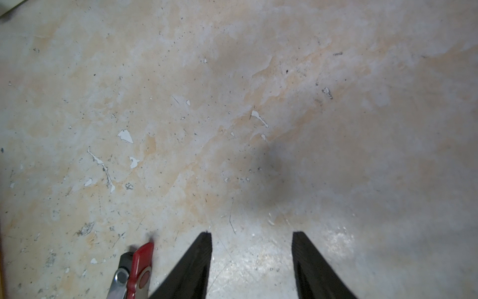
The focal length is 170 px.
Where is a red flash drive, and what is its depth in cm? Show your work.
Pixel: (140, 275)
Endpoints: (131, 269), (151, 272)
Size in pixels = sqrt((151 - 131)^2 + (272 - 269)^2) = 20 px
Physical size ≈ 1.8 cm
Distance = focal length * physical size / size in pixels = 170 * 1.8 / 20 = 15.3 cm
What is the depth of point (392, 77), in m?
0.139
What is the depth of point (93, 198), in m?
0.180
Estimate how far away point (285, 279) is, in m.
0.140
